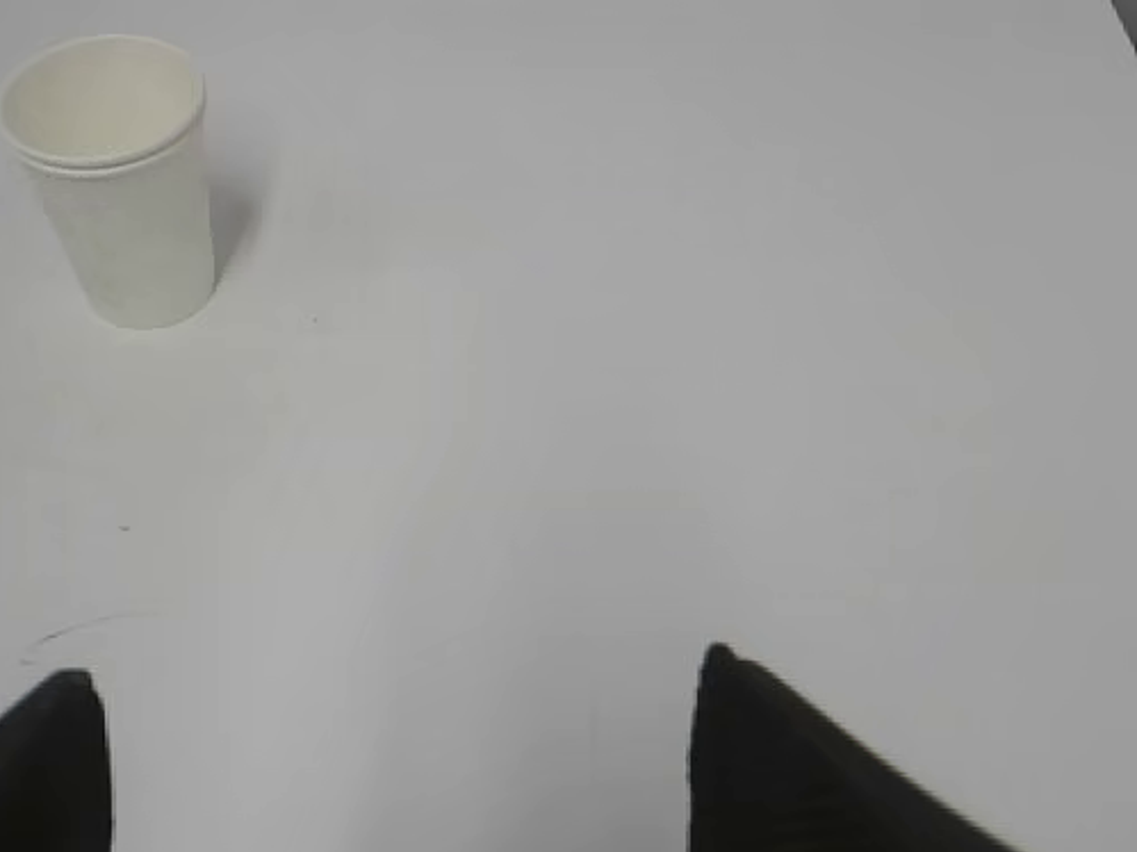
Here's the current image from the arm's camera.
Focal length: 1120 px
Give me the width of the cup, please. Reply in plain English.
Looks like 2.4 in.
